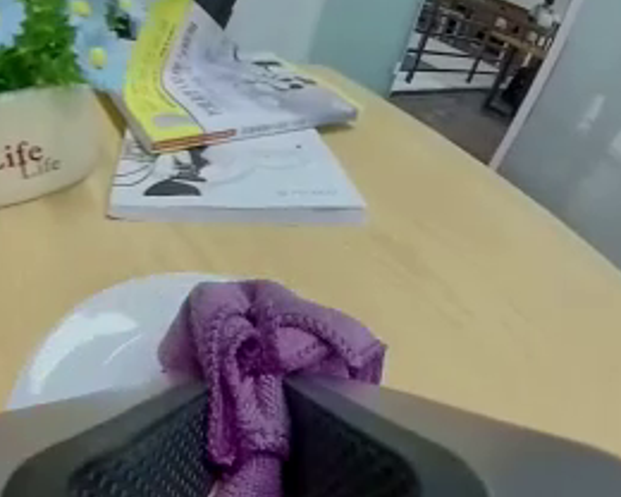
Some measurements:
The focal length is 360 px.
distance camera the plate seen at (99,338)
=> About 0.157 m.
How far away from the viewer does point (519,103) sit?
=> About 3.356 m.
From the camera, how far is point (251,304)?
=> About 0.109 m.
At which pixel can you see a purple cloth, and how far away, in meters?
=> (251,405), 0.097 m
